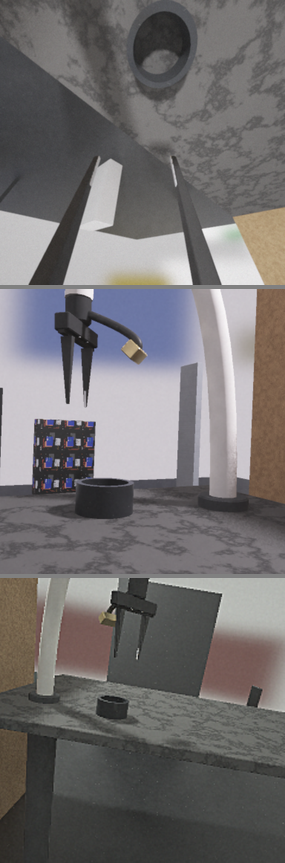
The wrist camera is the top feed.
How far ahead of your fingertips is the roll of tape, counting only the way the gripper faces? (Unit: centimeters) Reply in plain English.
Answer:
Around 14.5 cm forward.
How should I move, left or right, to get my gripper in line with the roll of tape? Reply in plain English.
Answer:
Pretty sure it's right.
